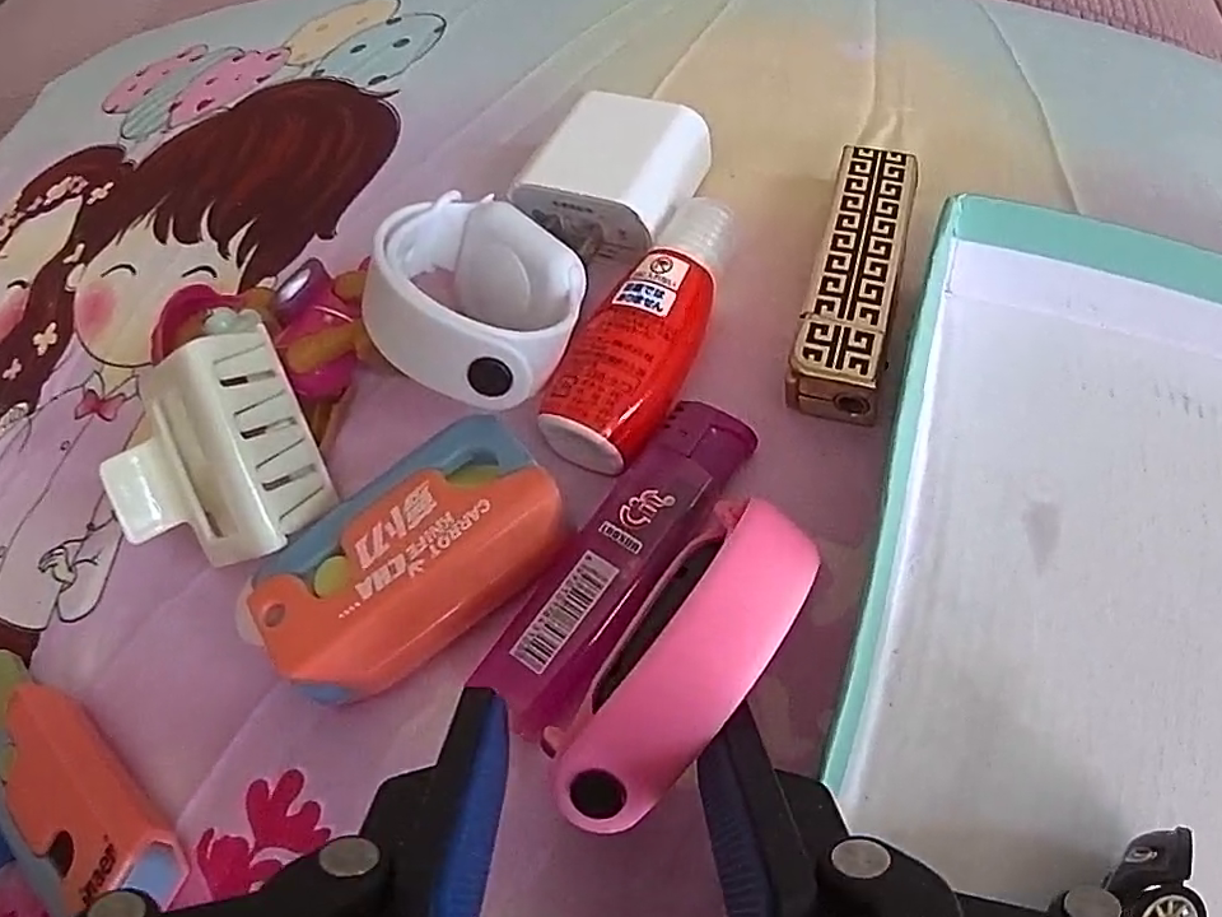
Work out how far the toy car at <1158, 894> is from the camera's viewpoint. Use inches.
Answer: 3.3 inches
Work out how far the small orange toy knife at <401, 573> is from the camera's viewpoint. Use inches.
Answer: 6.1 inches
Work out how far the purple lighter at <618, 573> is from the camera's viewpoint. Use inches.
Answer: 6.2 inches
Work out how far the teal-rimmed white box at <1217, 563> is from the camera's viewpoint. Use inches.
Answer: 5.1 inches
